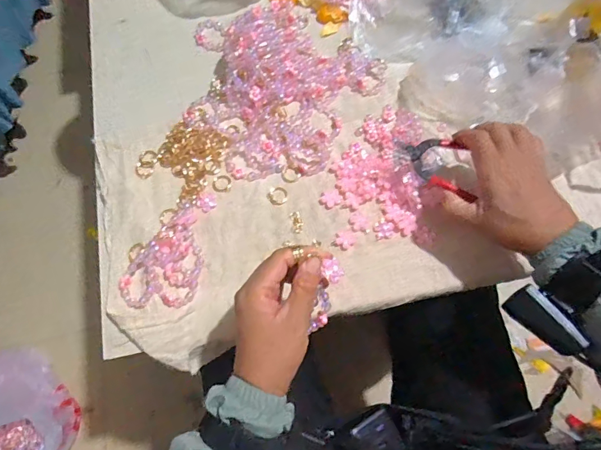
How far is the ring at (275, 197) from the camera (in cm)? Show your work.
Edges: (266, 196), (287, 196)
Actual size ≈ 2.6 cm
Size in the image = 287 - 266 = 21 px
Focal length ≈ 400 px
Distance = focal length · actual size / size in the image = 400 · 2.6 / 21 = 49.5 cm
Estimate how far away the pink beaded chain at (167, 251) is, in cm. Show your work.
Edges: (202, 192), (173, 308)
Actual size ≈ 13.4 cm
Size in the image = √((202 - 173)² + (308 - 192)²) = 120 px
Distance = focal length · actual size / size in the image = 400 · 13.4 / 120 = 44.7 cm
